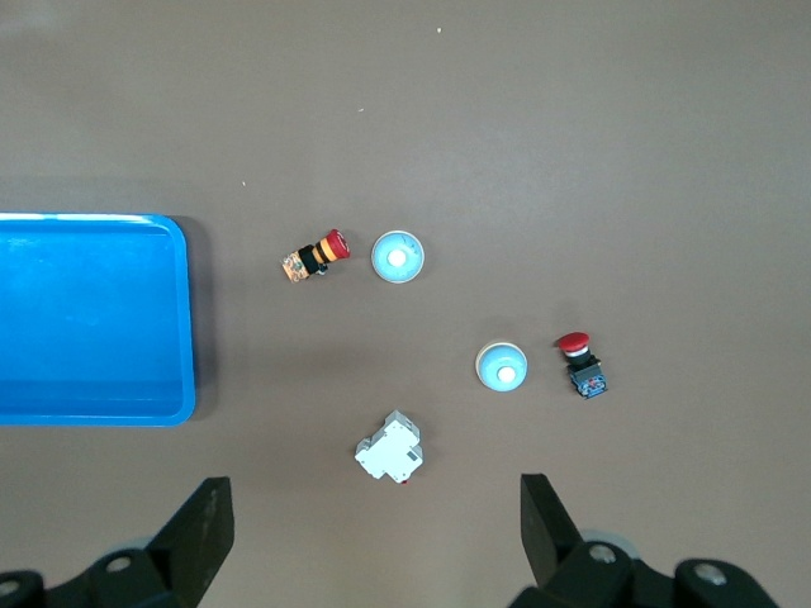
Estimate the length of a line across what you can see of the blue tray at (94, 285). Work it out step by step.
Real size ≈ 26.1 cm
Edge pixels: (97, 214), (97, 424)
Size in the image = 424 - 214 = 210 px
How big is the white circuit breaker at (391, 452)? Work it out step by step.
Real size ≈ 8.3 cm
Edge pixels: (370, 474), (416, 428)
Size in the image = √((416 - 370)² + (474 - 428)²) = 65 px
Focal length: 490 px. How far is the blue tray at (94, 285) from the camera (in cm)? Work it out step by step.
Depth = focal length · real size / size in the image = 490 · 26.1 / 210 = 60.9 cm
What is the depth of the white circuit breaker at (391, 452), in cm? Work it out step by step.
Depth = focal length · real size / size in the image = 490 · 8.3 / 65 = 62.6 cm
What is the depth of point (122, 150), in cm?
58.5
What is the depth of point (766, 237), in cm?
60.1
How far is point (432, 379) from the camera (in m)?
0.634
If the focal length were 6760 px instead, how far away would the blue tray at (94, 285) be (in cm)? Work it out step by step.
Depth = focal length · real size / size in the image = 6760 · 26.1 / 210 = 840.2 cm
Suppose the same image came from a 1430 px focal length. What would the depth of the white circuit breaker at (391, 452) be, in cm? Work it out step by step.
Depth = focal length · real size / size in the image = 1430 · 8.3 / 65 = 182.6 cm
